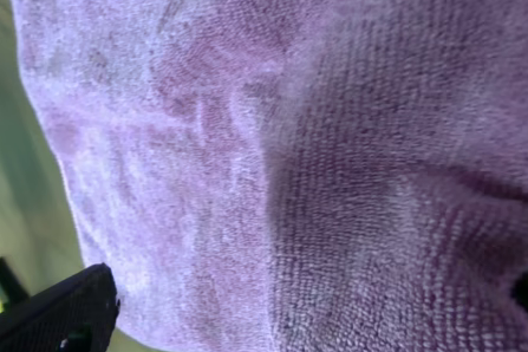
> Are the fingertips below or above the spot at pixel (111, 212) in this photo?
Below.
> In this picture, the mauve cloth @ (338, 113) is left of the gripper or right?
Right.
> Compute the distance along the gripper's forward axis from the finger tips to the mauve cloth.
Approximately 0.9 centimetres.
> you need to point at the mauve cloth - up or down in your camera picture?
Up.
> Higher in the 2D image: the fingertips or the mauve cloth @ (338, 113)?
The mauve cloth @ (338, 113).
